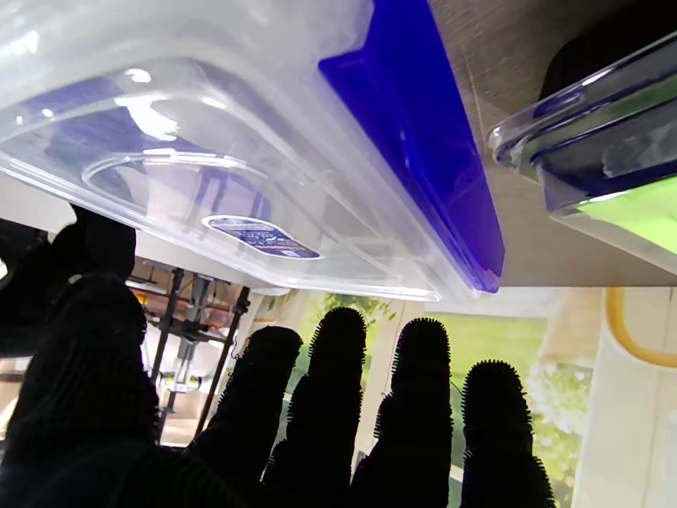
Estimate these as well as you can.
Question: Checking: how far is the green-lidded box at pixel (664,176) from my camera right now? [centimeters]
Answer: around 10.1 centimetres

Question: How far apart, point to point, are the green-lidded box at pixel (664,176) and point (631,159)? [centimeters]
Answer: around 0.8 centimetres

Question: What distance is point (569,351) from the camera at? [centimeters]
Answer: around 38.9 centimetres

Question: Can you see whether point (501,34) or point (553,332) is farther from the camera?
Answer: point (553,332)

Question: Work out how much farther point (509,303) lies from the camera than point (631,159) does. [centimeters]
Answer: around 35.7 centimetres

Question: Distance of point (659,29) from camera < 4.8 centimetres?
Answer: no

